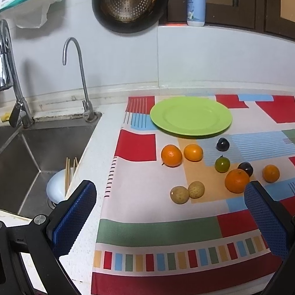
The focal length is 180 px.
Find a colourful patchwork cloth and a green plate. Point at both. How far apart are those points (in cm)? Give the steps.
Colourful patchwork cloth: pixel (172, 227), depth ≈ 22.1 cm
Green plate: pixel (191, 115), depth ≈ 48.6 cm
Difference across the image ≈ 18.3 cm
Depth difference = 48.6 - 22.1 = 26.5 cm
Distance = sqrt(difference across the image^2 + depth difference^2) = sqrt(18.3^2 + 26.5^2) = 32.2 cm
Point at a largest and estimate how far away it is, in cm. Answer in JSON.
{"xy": [236, 181], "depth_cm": 25.6}
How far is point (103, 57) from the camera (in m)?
0.51
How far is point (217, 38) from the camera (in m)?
0.51
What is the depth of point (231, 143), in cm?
38.4
